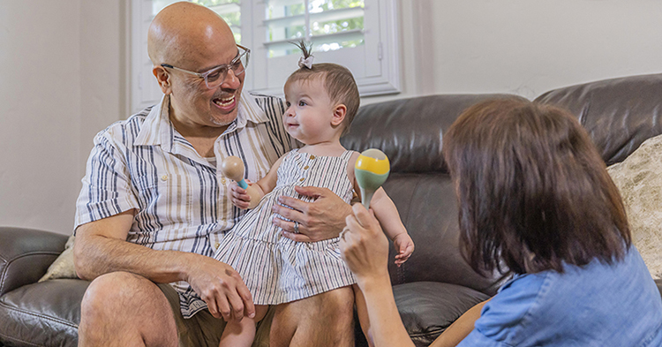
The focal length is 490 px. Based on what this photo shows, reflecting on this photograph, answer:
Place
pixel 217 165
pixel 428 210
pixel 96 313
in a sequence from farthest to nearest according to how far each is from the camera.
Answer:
pixel 428 210, pixel 217 165, pixel 96 313

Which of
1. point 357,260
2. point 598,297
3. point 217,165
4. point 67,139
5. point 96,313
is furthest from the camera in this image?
point 67,139

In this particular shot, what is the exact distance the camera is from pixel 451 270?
1.72m

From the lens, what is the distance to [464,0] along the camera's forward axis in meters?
2.31

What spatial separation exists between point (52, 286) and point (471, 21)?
2.04m

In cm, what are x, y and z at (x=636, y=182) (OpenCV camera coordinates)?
(90, 3, 145)

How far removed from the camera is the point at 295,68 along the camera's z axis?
2594 mm

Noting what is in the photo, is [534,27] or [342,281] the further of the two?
[534,27]

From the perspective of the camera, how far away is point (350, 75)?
143 centimetres

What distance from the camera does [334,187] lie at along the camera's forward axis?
51.3 inches

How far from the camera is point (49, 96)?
2873mm

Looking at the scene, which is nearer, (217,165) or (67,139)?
(217,165)

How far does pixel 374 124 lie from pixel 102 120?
1.84 meters

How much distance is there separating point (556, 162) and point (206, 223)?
978 mm

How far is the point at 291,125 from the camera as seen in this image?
1.38 metres

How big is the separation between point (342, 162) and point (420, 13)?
1343mm

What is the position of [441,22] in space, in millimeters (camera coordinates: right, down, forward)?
(527, -718, 2350)

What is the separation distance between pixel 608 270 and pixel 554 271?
0.08 m

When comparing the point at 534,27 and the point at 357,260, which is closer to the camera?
the point at 357,260

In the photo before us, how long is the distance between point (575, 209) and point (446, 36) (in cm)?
181

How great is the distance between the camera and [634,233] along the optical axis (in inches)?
55.1

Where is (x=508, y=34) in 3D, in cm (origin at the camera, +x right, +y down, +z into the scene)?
(80, -62, 221)

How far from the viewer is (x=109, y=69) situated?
9.93 ft
